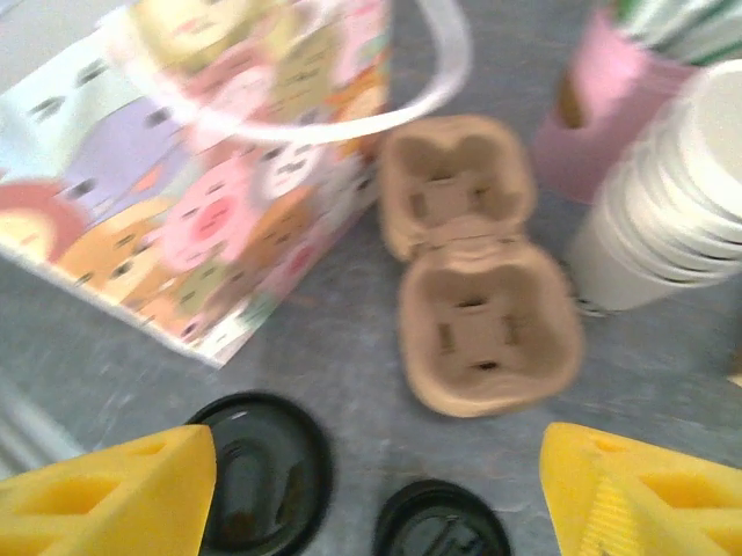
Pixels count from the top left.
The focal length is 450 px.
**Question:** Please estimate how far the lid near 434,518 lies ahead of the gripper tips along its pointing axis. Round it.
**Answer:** 4 in

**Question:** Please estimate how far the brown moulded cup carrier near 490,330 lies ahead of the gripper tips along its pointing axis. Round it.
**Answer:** 8 in

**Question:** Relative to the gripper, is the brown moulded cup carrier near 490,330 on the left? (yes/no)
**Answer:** No

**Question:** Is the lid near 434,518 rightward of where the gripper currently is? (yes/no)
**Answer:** Yes

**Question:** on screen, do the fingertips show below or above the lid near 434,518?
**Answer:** Above

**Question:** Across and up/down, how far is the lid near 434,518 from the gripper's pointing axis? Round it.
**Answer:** Right: 1 in, down: 7 in

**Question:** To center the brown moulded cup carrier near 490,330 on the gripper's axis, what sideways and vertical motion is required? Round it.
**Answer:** Right: 3 in, down: 4 in

